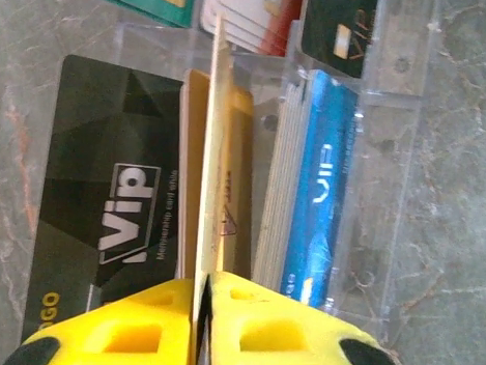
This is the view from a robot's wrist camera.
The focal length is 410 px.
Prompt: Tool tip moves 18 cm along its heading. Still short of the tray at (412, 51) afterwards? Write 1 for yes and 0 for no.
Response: 0

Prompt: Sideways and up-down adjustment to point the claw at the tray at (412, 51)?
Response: Adjust 9.5 cm right and 3.1 cm up.

